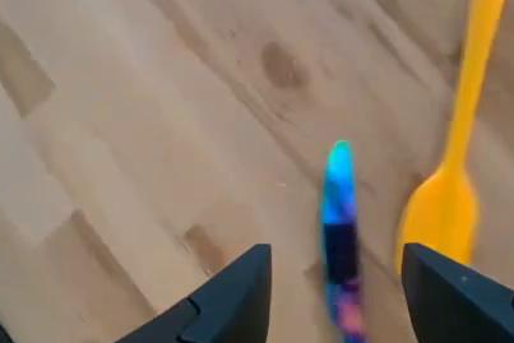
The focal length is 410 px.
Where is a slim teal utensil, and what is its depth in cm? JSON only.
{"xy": [342, 254], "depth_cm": 24.2}
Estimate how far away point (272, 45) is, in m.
0.250
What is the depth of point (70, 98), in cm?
26.9
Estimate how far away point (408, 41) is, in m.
0.239
